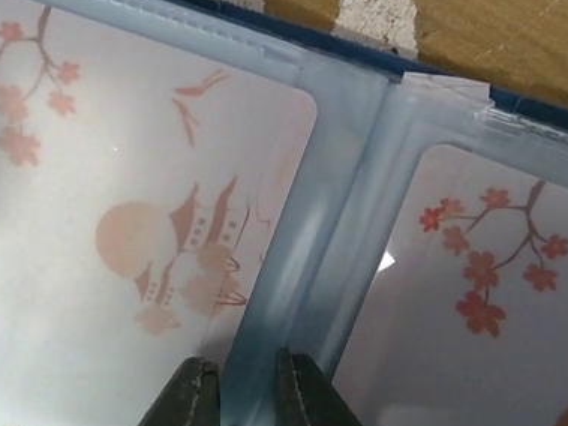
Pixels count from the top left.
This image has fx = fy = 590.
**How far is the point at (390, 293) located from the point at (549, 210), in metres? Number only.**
0.023

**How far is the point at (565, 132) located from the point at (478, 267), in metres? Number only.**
0.021

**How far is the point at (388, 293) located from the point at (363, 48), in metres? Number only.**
0.036

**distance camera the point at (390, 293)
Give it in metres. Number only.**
0.085

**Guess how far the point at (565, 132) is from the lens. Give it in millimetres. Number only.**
79

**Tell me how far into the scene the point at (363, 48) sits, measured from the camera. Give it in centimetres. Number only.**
8.6

